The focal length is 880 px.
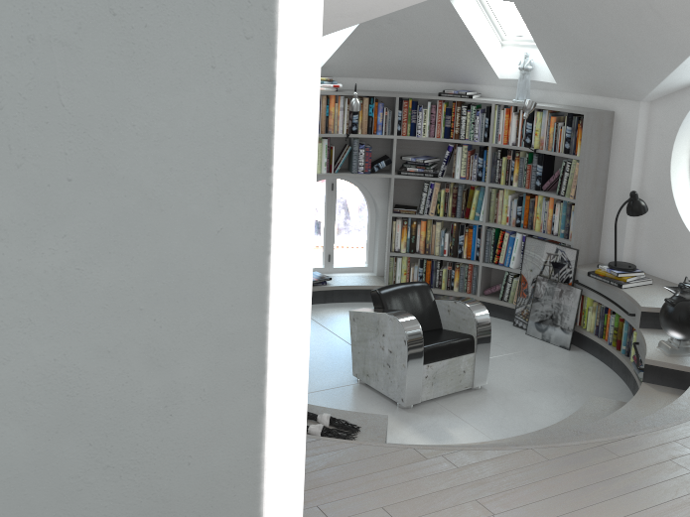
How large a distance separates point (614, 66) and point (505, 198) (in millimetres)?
1727

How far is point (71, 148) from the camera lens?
2.51 m

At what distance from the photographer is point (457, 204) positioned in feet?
27.6

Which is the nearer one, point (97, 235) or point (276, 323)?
point (97, 235)

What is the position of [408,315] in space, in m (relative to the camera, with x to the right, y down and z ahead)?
(0.46, 0.41, 6.37)

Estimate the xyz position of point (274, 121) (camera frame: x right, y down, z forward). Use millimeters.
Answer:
(-225, -438, 2797)

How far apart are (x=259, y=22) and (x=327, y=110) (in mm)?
5493

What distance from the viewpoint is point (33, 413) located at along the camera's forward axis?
2.66m

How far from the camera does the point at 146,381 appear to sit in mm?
2810

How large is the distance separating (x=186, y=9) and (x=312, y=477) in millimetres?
2281

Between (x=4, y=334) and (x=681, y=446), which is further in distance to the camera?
(x=681, y=446)

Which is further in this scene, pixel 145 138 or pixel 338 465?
pixel 338 465

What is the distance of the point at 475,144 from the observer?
8153mm

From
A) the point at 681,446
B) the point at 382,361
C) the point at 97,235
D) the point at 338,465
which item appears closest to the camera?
the point at 97,235

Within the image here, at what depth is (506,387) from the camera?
6.84 meters

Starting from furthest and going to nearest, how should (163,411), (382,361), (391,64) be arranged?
(391,64), (382,361), (163,411)

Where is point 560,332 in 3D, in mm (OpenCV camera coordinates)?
(1892, 651, 7737)

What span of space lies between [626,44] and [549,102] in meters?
1.65

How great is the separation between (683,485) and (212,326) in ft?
8.11

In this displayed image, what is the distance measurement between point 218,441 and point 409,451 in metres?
1.54

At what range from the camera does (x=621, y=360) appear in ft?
23.4

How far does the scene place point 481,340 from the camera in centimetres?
665

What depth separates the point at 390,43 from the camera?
7845mm
